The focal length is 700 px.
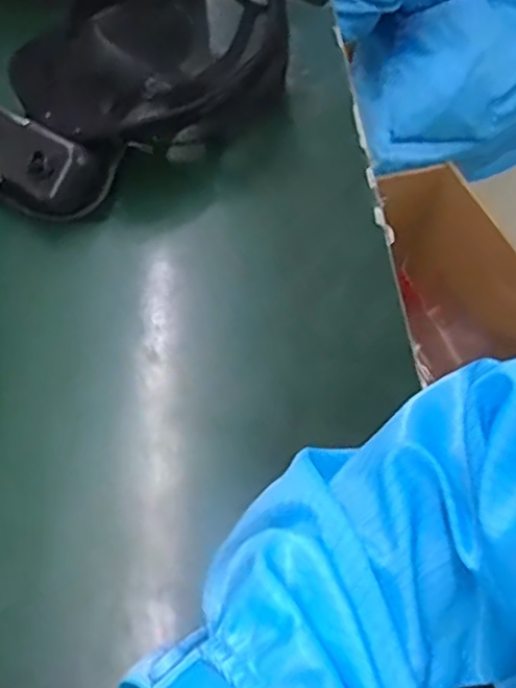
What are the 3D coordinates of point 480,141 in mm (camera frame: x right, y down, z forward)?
(289, -265, 900)

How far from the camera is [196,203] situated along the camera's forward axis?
1.782 feet

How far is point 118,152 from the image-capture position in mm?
520

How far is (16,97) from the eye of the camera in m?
0.517

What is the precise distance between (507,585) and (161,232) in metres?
0.357

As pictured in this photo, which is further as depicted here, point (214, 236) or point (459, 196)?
point (459, 196)

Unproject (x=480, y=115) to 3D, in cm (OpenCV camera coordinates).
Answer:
(28.6, -29.5, 88.7)

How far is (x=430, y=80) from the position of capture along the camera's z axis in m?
0.872

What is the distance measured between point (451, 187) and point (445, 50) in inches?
7.14

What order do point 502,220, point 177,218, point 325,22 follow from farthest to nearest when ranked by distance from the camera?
point 502,220 → point 325,22 → point 177,218

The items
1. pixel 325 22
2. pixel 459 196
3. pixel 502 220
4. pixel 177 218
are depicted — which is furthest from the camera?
pixel 502 220

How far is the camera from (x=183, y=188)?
54.2 cm

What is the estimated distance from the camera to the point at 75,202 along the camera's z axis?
0.490m

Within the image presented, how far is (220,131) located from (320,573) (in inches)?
15.24

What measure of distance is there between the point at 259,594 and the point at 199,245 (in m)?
0.315

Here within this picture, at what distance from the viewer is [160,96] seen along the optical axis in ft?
1.827

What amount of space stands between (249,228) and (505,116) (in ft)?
1.745

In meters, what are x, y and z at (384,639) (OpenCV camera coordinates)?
(0.051, 0.118, 0.285)

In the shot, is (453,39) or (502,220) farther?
(502,220)

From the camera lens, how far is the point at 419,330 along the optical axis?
0.965 metres

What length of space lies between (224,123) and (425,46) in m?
0.443

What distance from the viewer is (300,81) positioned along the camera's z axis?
2.031ft

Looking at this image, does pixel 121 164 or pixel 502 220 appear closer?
pixel 121 164
